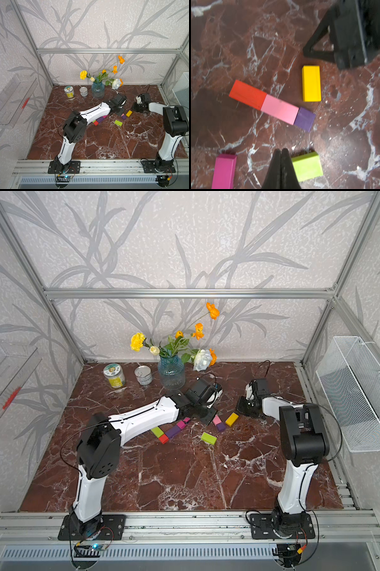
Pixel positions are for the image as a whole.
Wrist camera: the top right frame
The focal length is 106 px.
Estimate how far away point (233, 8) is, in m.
0.22
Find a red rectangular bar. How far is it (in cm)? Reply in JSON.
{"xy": [248, 95], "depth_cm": 18.2}
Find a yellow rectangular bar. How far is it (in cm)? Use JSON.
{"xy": [311, 83], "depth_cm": 18.8}
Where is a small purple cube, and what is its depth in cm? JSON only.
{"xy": [304, 119], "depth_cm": 18.0}
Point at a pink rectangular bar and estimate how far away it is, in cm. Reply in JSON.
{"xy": [279, 112], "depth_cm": 18.0}
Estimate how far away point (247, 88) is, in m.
0.18
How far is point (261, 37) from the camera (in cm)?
21.1
